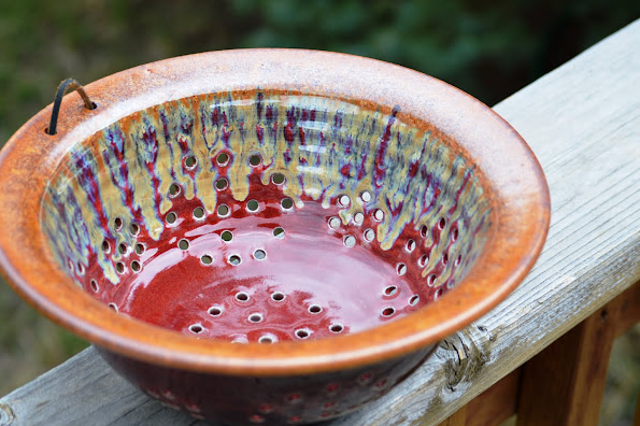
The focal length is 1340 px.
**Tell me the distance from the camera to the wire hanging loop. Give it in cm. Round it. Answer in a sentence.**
The range from the camera to the wire hanging loop is 58 centimetres.

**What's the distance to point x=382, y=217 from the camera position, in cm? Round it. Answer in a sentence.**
The z-distance from the camera to point x=382, y=217 is 66 centimetres.

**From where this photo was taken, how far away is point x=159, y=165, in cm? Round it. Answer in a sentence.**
The z-distance from the camera to point x=159, y=165 is 65 centimetres.

